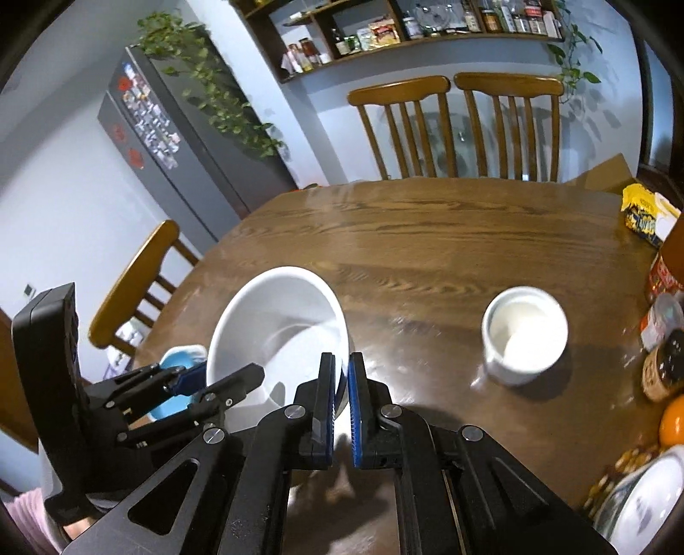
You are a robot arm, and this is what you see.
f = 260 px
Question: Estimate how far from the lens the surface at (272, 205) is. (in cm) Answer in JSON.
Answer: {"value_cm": 66.8}

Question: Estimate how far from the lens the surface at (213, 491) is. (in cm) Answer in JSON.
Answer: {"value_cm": 4.7}

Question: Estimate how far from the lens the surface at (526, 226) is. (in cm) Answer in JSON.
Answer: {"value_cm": 31.5}

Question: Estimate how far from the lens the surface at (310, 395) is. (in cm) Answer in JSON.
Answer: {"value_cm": 9.1}

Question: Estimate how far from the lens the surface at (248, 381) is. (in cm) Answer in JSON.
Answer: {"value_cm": 15.7}

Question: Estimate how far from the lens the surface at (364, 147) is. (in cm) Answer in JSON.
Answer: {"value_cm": 128.1}

